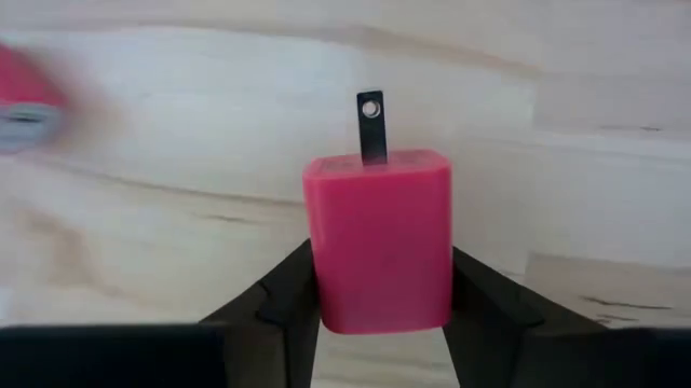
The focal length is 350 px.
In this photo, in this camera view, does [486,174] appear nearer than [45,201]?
Yes

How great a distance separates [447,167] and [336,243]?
2.9 centimetres

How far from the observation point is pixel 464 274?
81 millimetres

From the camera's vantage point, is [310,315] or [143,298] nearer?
[310,315]

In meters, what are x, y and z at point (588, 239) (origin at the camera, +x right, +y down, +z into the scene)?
(0.090, 0.017, 0.128)

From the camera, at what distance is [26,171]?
0.150 meters

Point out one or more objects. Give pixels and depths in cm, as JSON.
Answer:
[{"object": "red plug block", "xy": [377, 243], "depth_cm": 7.7}]

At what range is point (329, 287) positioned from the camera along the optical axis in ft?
0.264

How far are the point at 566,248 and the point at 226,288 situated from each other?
0.135 metres

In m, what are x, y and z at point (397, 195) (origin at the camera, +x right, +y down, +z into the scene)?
(0.011, 0.000, 0.075)

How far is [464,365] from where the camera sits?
0.266 feet

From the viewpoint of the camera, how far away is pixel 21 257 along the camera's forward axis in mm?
156

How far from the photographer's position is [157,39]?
135 millimetres

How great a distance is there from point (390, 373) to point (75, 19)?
7.53 inches

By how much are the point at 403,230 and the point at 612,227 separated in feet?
0.324

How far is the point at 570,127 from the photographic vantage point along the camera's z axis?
123mm

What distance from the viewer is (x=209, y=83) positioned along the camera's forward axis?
0.136 metres

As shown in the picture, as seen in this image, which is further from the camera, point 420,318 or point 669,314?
point 669,314
